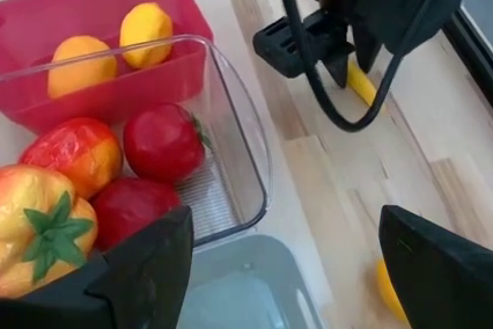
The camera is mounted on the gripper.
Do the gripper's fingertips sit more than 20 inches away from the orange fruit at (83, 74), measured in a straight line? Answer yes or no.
No.
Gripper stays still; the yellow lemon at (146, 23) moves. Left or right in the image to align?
right
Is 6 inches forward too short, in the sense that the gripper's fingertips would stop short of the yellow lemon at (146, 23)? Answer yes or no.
Yes.
